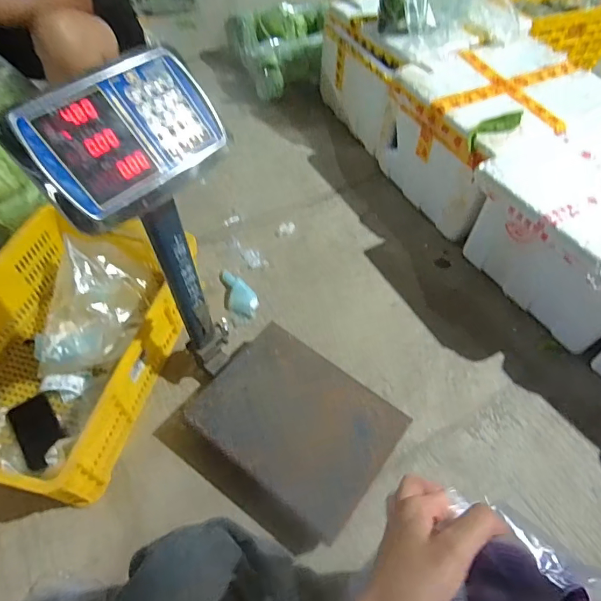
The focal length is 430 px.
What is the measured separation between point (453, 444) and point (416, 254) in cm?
59.2

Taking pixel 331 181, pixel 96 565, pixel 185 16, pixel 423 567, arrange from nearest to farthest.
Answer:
pixel 423 567 → pixel 96 565 → pixel 331 181 → pixel 185 16

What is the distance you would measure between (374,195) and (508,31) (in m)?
0.69

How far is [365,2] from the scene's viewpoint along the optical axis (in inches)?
60.15

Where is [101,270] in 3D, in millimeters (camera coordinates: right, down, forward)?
(-487, -72, 1097)

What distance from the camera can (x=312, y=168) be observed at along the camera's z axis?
1568 millimetres

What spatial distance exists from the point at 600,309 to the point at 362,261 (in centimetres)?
63.3

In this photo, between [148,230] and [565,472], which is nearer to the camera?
[148,230]

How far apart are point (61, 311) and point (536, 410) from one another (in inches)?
46.29

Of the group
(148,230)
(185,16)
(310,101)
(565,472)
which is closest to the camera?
(148,230)

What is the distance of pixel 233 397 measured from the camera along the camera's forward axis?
92.4cm

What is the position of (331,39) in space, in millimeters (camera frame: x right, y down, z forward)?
(118, -952, 1582)

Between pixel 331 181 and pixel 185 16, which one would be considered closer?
pixel 331 181

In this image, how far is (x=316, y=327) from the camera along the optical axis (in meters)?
1.14

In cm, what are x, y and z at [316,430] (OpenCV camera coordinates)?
(3.7, 28.1, 91.3)

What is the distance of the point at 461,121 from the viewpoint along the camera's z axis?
119.7cm

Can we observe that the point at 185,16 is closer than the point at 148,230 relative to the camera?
No

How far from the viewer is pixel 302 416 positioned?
92.4 centimetres

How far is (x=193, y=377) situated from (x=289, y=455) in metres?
0.33

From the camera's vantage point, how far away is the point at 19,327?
1.10 metres

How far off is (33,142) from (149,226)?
0.19 meters

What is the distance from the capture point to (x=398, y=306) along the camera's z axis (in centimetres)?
119.2

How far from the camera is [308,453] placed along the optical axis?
0.89 m
